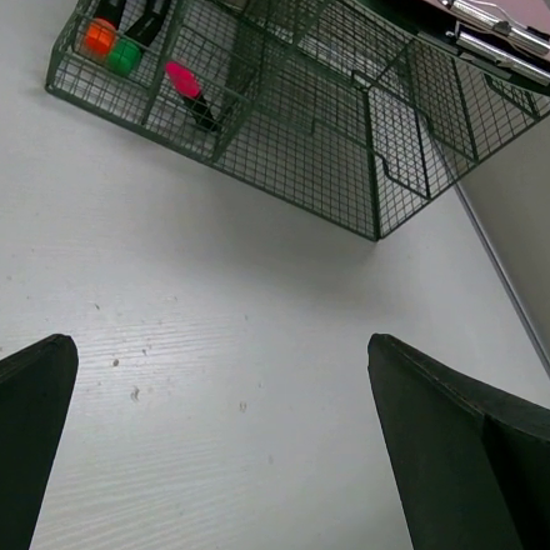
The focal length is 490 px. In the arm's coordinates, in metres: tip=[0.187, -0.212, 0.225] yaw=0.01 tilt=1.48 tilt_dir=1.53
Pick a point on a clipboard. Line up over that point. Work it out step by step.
Clipboard: pixel (413, 8)
Spot straight below the gripper: (69, 481)
Offset right in the picture ≈ 0.136 m
Offset up in the picture ≈ 0.283 m
Picture right, in the arm's axes = (cos(yaw), sin(yaw)) = (cos(0.01), sin(0.01)) = (1.000, 0.010)
Picture up, in the arm's axes = (-sin(yaw), cos(yaw)) = (-0.010, 1.000)
Move = offset right × picture right + offset up × picture up = 0.136 × (1.000, 0.010) + 0.283 × (-0.010, 1.000) = (0.133, 0.284) m
Goal = tip + move = (0.187, -0.212) + (0.133, 0.284) = (0.320, 0.072) m
Distance to move = √(0.133² + 0.284²) = 0.314 m
Lined up already (within 0.02 m)? 0.314 ≥ 0.02, so no
